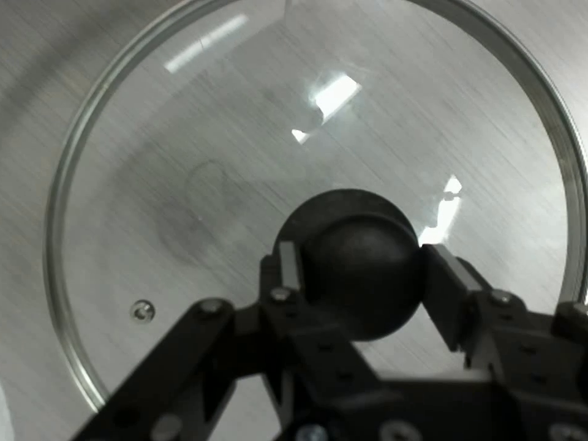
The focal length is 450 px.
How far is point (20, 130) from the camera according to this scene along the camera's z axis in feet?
0.904

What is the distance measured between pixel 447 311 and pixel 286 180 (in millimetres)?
156

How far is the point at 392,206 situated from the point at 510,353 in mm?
84

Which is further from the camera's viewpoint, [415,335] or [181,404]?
[415,335]

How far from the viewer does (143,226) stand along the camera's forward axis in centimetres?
28.6

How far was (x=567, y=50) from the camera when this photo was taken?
265mm

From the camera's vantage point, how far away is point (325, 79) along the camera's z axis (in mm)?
273

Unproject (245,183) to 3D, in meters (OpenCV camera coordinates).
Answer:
(-0.031, -0.023, 0.282)

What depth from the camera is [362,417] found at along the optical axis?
7.6cm

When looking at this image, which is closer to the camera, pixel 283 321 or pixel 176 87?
pixel 283 321

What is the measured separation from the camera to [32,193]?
28.1 centimetres

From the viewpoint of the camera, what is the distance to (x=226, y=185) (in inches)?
11.10

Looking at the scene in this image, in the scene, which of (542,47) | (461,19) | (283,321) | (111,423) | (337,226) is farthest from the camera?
(542,47)

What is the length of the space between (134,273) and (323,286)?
174mm

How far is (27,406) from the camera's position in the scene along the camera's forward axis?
302 millimetres

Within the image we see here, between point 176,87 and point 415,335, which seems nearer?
point 176,87

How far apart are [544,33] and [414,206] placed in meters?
0.121

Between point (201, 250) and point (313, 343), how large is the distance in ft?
0.656

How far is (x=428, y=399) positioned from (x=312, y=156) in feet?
0.667

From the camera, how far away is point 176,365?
9.5 cm

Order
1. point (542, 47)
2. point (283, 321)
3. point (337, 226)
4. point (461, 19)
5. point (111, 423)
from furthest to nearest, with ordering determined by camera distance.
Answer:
point (542, 47) → point (461, 19) → point (337, 226) → point (283, 321) → point (111, 423)

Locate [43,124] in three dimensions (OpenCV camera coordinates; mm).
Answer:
(-156, -60, 275)

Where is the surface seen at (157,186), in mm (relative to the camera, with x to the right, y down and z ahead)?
(-86, -22, 282)
